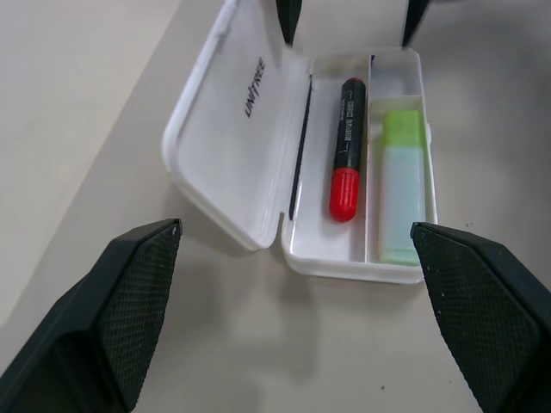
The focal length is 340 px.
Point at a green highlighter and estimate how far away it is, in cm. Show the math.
Location: (404, 184)
Edges: (382, 187), (425, 188)
Apparent size = sqrt((425 - 382)^2 + (188 - 187)^2) = 43 px
Actual size ≈ 2.4 cm
Depth = focal length * actual size / apparent size = 340 * 2.4 / 43 = 19.0 cm
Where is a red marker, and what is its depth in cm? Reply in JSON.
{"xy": [346, 149], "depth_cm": 21.0}
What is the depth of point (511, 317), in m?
0.06
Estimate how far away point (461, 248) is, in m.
0.08
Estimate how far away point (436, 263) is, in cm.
9.0
